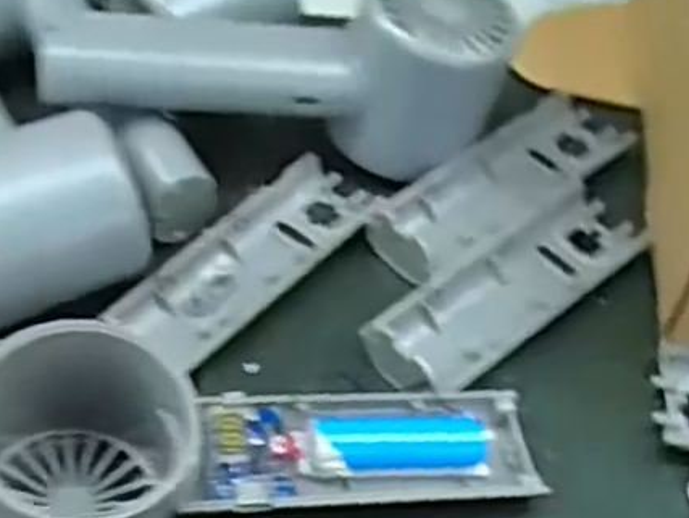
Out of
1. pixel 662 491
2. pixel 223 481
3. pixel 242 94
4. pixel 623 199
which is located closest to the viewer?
pixel 223 481

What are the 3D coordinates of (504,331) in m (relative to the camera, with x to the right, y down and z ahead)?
(0.051, 0.023, 0.341)

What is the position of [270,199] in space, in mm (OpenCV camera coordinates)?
(-26, -21, 368)

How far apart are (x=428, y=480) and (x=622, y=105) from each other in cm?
18.2

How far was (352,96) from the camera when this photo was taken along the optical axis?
1.193 feet

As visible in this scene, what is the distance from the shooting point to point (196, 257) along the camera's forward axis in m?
0.352

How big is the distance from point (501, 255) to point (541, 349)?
35 millimetres

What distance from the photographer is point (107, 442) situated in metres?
0.307

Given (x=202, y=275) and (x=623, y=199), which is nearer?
(x=202, y=275)

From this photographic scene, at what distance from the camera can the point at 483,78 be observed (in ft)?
1.195

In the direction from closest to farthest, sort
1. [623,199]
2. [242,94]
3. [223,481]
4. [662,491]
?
[223,481] < [662,491] < [242,94] < [623,199]

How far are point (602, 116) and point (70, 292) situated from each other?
21.1 centimetres

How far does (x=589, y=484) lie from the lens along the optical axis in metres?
0.317

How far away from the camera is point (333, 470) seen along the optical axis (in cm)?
28.9

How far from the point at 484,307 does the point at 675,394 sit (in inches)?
2.53

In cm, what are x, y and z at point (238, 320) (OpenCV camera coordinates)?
(-3.4, 1.9, 33.6)

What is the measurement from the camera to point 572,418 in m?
0.330

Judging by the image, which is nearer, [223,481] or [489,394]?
[223,481]

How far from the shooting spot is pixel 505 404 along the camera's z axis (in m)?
0.319

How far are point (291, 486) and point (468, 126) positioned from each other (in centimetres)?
15.4

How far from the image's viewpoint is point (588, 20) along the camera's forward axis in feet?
1.361

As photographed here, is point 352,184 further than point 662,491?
Yes

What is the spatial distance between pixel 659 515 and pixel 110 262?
181 millimetres
